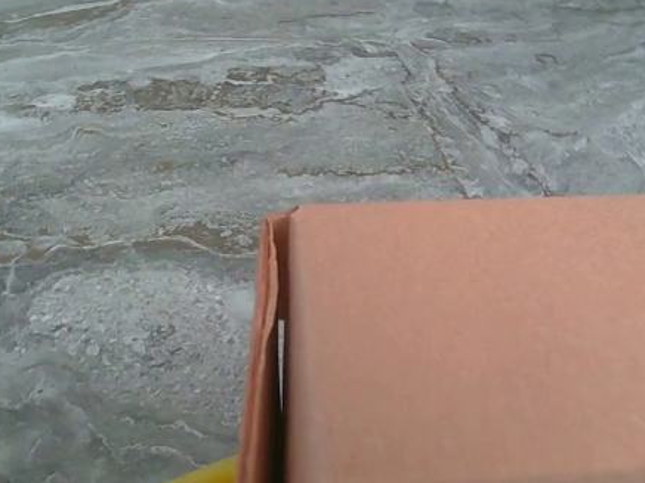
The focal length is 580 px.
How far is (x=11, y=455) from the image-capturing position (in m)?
0.135

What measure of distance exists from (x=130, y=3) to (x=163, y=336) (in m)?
0.231

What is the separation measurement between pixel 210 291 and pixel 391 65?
0.183 meters

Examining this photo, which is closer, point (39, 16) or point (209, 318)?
point (209, 318)

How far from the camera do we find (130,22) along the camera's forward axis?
1.004ft

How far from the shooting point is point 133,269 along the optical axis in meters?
0.184

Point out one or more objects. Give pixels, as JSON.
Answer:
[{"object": "card", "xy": [505, 344]}]

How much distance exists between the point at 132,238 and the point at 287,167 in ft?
0.236

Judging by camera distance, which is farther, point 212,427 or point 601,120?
point 601,120

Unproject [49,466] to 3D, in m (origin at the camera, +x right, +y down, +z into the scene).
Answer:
(-0.067, 0.055, 0.135)

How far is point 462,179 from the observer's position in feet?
0.819

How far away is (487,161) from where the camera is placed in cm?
26.2

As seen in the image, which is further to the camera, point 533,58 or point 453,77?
point 533,58

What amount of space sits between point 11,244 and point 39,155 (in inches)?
1.90

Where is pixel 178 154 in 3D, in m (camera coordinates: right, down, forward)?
(-0.058, -0.035, 0.231)

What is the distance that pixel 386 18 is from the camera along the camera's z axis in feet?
1.168

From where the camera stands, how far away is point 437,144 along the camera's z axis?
26.6 cm

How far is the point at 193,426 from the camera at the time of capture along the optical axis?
0.149m
